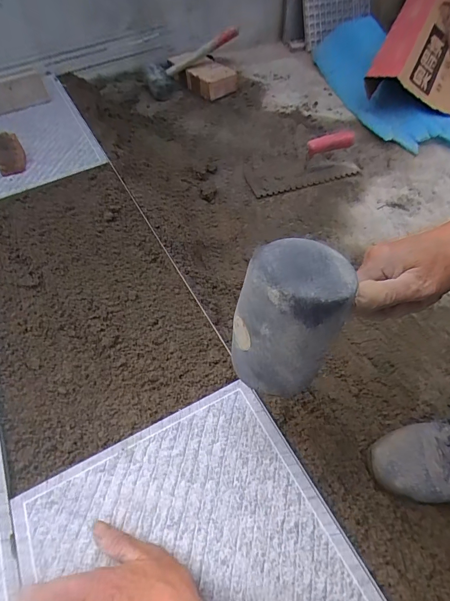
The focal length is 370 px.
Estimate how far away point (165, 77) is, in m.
1.140
